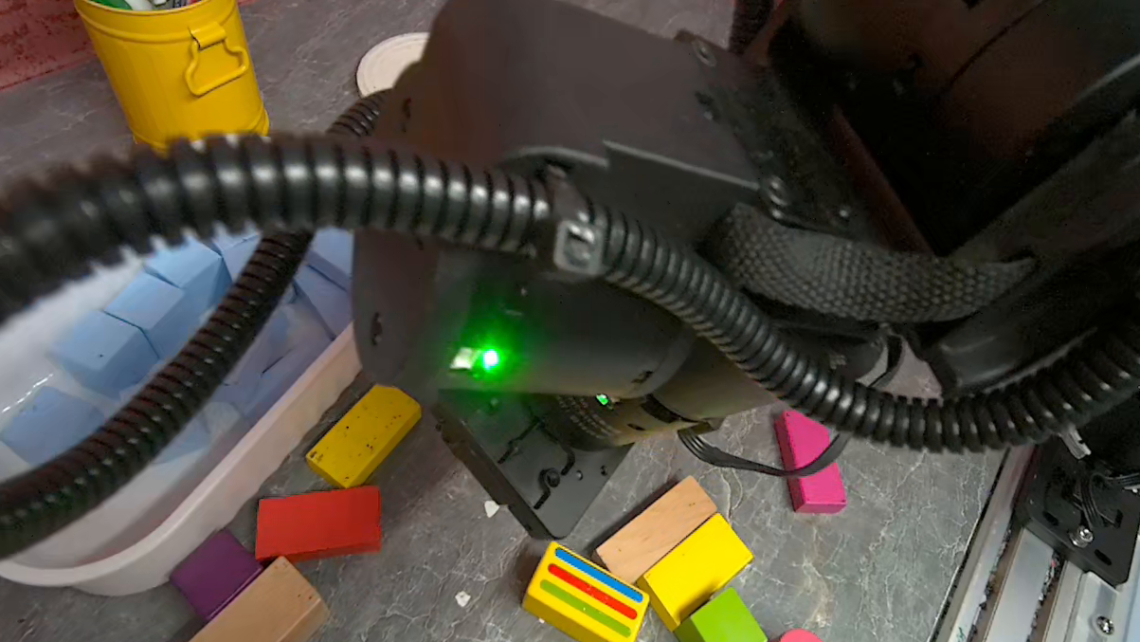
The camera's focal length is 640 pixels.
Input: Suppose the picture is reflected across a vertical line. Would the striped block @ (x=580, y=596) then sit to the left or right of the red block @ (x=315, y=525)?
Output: Left
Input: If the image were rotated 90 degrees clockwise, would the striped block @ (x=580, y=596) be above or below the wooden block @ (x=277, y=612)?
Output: Below
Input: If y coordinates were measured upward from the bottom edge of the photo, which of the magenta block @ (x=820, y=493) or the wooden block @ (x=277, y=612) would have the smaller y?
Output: The wooden block
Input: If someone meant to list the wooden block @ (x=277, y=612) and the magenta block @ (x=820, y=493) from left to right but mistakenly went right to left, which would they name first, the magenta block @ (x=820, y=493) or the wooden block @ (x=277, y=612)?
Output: The magenta block
